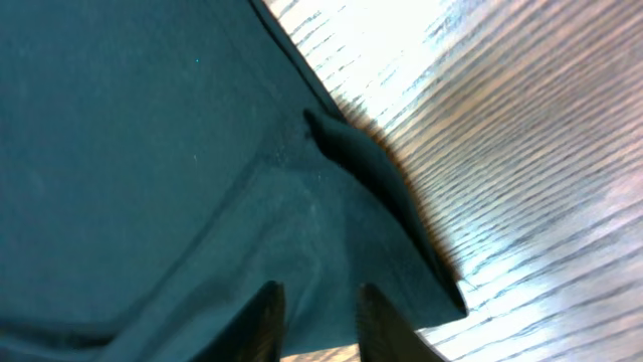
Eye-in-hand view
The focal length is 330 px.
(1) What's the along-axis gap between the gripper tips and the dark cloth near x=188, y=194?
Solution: ~94 mm.
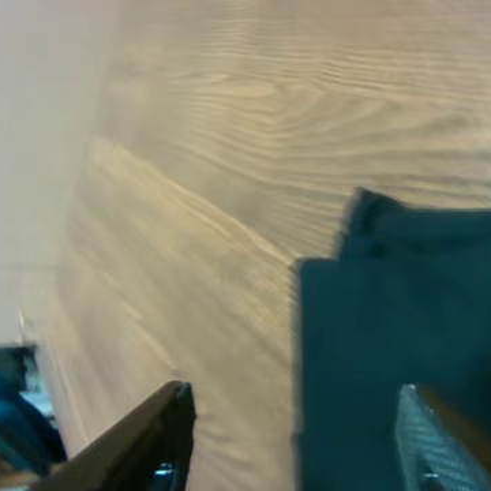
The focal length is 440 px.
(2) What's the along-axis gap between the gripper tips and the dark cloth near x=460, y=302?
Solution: ~119 mm.
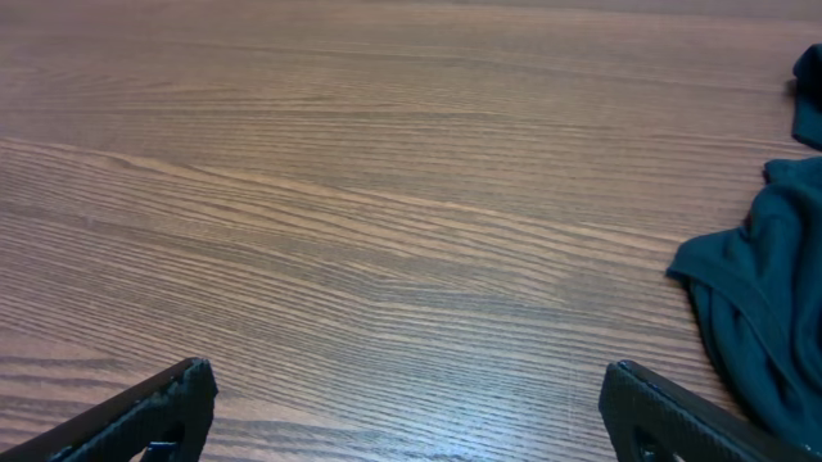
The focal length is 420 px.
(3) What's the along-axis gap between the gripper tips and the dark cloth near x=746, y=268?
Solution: ~127 mm.
